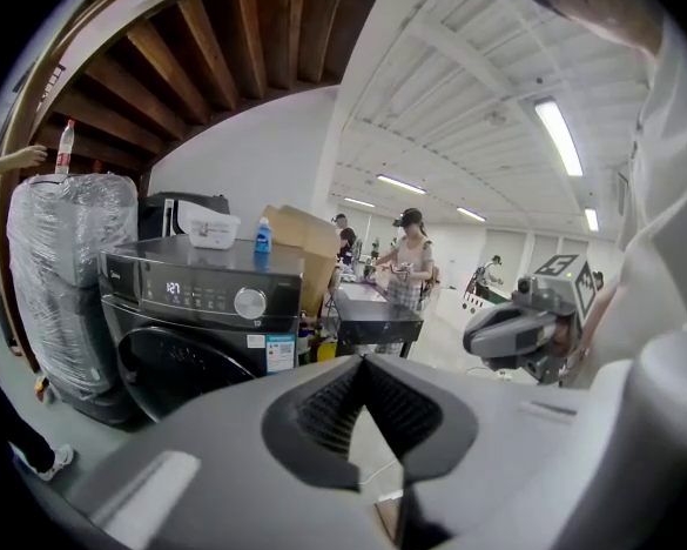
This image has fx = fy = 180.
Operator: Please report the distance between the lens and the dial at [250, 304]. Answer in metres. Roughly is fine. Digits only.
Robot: 0.34
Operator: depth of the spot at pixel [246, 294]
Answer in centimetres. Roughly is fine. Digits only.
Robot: 33
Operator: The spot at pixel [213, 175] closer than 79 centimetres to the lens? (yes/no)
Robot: no
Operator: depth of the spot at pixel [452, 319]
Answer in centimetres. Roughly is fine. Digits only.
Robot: 298
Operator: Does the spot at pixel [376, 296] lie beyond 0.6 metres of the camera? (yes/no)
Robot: yes
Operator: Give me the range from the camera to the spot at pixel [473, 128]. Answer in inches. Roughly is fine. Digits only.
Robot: 57
